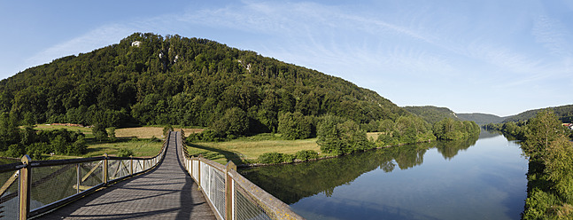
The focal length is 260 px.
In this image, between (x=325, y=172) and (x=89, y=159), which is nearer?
(x=89, y=159)

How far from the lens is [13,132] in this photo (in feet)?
165

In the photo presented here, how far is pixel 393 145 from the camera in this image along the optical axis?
7644 cm

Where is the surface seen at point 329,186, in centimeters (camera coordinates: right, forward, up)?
(542, 3306, -957)

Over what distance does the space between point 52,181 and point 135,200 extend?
76.1 inches

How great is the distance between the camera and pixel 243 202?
3.70 meters

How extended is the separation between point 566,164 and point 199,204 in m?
28.5

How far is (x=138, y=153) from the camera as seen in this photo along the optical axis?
46.9 metres

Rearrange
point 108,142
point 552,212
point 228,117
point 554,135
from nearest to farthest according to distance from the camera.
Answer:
1. point 552,212
2. point 554,135
3. point 108,142
4. point 228,117

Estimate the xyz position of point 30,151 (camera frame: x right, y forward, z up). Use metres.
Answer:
(-45.29, 46.84, -7.29)

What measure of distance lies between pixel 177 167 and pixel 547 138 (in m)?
42.2

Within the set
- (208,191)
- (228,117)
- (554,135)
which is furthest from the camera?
(228,117)

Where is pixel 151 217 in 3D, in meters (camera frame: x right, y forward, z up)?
(-2.87, 5.64, -2.29)

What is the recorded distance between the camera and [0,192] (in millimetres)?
4148

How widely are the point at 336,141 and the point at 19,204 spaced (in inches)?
2197

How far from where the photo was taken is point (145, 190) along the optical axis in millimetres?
9195

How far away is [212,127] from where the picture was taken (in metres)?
71.8

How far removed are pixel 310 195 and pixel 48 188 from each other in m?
26.1

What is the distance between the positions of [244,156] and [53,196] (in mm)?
44903

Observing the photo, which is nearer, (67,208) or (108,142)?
(67,208)

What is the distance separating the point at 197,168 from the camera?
1095 cm

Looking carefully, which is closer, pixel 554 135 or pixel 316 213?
pixel 316 213

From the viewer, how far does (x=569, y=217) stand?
15.2 metres
